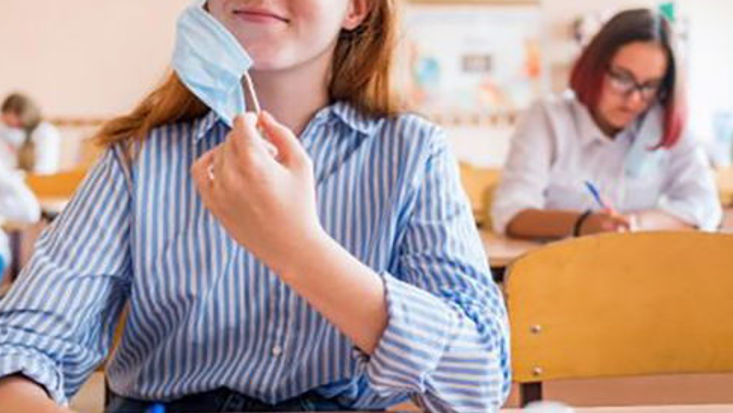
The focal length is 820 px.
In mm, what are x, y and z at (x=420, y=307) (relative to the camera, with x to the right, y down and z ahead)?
(49, 90, 731)

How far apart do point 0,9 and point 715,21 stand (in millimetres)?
5791

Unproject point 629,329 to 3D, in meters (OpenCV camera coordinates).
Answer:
(0.35, 0.16, 1.10)

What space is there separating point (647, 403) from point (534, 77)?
5.36 metres

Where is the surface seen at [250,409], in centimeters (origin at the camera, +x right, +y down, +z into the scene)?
(-12, 22, 90)

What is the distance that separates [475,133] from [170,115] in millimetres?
5780

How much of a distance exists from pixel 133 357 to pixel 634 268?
0.65 metres

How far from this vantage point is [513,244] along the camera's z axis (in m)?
2.03

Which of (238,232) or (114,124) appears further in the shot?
(114,124)

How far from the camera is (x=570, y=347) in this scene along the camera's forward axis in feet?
3.55

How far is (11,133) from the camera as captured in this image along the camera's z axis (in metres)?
5.49

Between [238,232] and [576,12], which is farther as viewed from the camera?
[576,12]

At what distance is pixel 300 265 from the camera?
2.24ft

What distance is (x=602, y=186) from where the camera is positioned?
227cm

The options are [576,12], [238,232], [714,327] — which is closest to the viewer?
[238,232]

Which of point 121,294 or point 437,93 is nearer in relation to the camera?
point 121,294

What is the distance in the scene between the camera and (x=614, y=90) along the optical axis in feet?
7.06

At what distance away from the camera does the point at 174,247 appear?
2.92 feet

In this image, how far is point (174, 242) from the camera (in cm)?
89

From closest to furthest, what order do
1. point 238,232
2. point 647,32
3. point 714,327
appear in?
point 238,232, point 714,327, point 647,32

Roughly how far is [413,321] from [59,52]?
21.1 ft

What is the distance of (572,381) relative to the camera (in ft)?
4.56

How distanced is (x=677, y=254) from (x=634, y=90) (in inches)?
44.2
